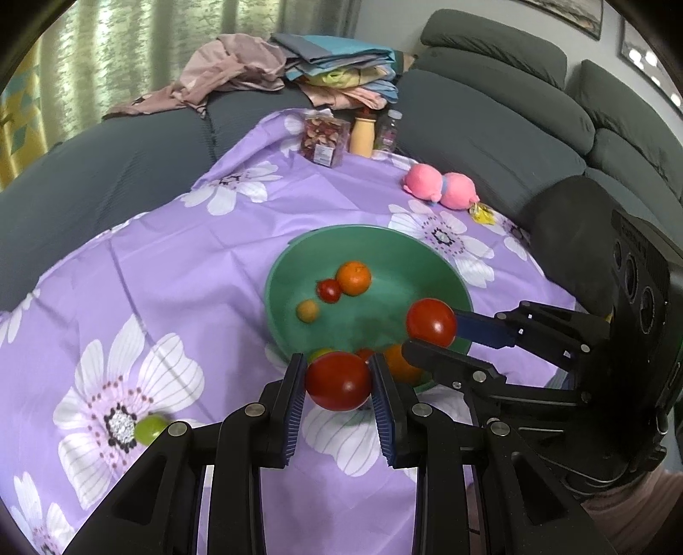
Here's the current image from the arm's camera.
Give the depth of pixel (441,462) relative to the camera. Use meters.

0.054m.

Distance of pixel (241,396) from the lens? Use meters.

The camera is 0.224m from pixel (241,396).

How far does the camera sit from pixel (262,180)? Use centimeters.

46.8cm, roughly.

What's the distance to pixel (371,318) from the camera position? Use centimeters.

I'd estimate 31.6cm.

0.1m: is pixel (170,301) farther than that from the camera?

yes

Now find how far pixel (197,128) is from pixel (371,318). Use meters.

Somewhere around 0.538m.

